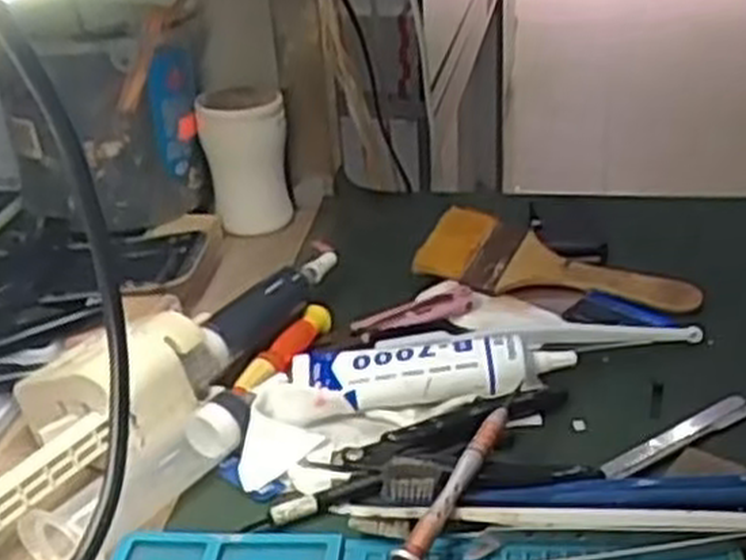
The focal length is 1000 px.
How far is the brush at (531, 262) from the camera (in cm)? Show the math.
Edge pixels: (427, 235), (692, 312)
Actual span across the view ≈ 16.1 cm
Apparent span = √((692 − 427)² + (312 − 235)²) = 276 px
Distance = focal length × actual span / apparent span = 1000 × 16.1 / 276 = 58.3 cm
